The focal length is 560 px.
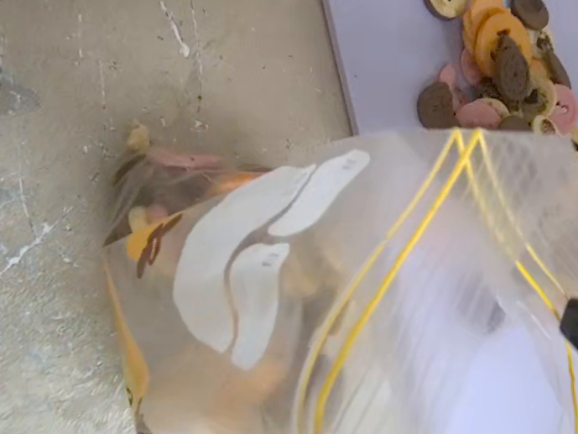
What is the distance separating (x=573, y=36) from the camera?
15.54 inches

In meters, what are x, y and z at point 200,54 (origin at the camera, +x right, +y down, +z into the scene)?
(-0.039, -0.073, 0.283)

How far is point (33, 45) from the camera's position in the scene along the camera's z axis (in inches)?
10.05

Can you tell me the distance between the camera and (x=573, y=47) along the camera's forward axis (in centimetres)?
39.3

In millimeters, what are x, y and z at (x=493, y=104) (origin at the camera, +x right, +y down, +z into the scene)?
(125, -64, 325)

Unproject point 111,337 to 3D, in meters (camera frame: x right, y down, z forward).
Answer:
(-0.071, 0.047, 0.254)

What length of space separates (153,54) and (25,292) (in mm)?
110

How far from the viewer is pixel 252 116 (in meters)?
0.290

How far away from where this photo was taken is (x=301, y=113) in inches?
11.82

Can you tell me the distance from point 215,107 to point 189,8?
46 mm

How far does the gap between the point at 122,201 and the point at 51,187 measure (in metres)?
0.027

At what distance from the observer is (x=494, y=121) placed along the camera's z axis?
321 mm

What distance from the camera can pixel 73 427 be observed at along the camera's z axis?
245 millimetres

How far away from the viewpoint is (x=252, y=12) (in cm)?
29.6

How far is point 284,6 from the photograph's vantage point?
0.304 m
